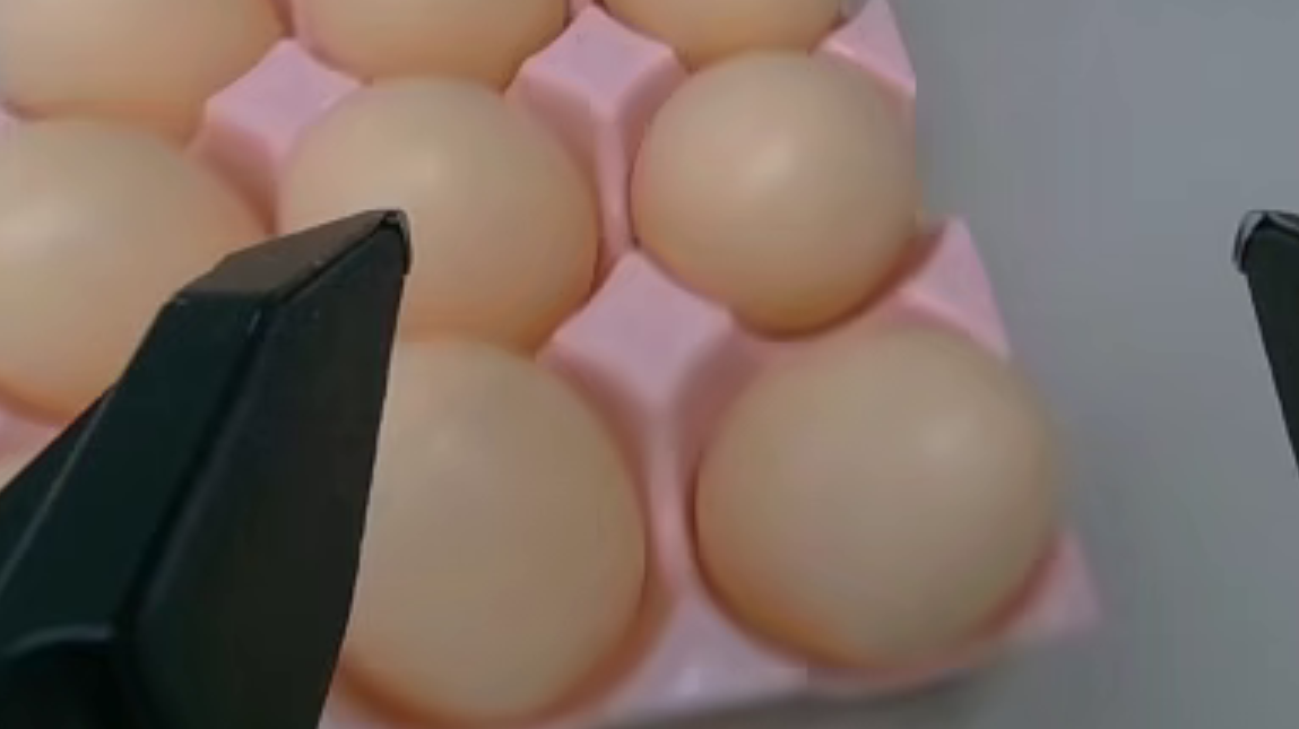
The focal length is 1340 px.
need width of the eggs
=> My estimate is 3.9 centimeters.
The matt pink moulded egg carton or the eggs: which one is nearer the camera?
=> That would be the eggs.
